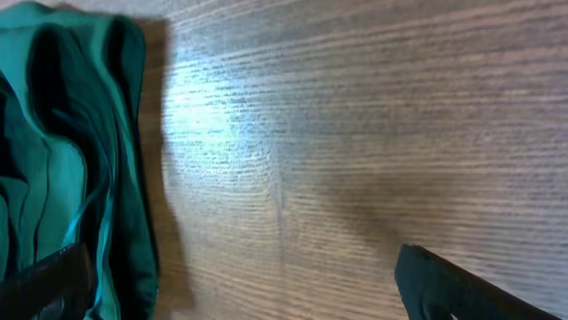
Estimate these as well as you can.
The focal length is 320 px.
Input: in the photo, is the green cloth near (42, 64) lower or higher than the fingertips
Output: higher
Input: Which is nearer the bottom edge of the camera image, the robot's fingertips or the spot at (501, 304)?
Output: the spot at (501, 304)
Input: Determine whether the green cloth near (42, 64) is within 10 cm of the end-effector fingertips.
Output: nope
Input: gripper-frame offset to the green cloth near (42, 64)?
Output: 11.4 cm left, 3.9 cm up, 10.0 cm forward
